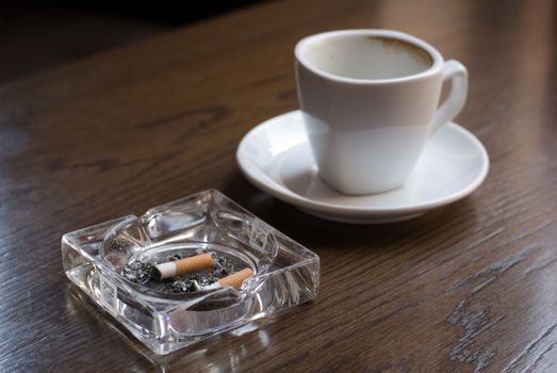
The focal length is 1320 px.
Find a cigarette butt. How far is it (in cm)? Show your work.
Pixel: (183, 265)
Edge pixels: (154, 273), (212, 259)
Apparent size = sqrt((212 - 154)^2 + (273 - 259)^2) = 60 px
Physical size: about 2.8 cm
Distance from the camera = focal length * physical size / apparent size = 1320 * 2.8 / 60 = 61.6 cm
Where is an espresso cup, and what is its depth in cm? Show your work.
Pixel: (372, 104)
Edge pixels: (333, 188), (406, 34)
Apparent size = sqrt((406 - 333)^2 + (188 - 34)^2) = 170 px
Physical size: about 9.0 cm
Distance from the camera = focal length * physical size / apparent size = 1320 * 9.0 / 170 = 69.9 cm
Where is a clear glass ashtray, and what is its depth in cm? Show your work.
Pixel: (177, 296)
Edge pixels: (64, 269), (317, 271)
Apparent size = sqrt((317 - 64)^2 + (271 - 269)^2) = 253 px
Physical size: about 12.0 cm
Distance from the camera = focal length * physical size / apparent size = 1320 * 12.0 / 253 = 62.6 cm
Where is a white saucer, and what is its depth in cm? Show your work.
Pixel: (313, 196)
Edge pixels: (241, 166), (481, 181)
Apparent size = sqrt((481 - 241)^2 + (181 - 166)^2) = 240 px
Physical size: about 13.3 cm
Distance from the camera = focal length * physical size / apparent size = 1320 * 13.3 / 240 = 73.2 cm
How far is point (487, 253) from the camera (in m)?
0.660
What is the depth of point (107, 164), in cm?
76.4
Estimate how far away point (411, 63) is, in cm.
72.1
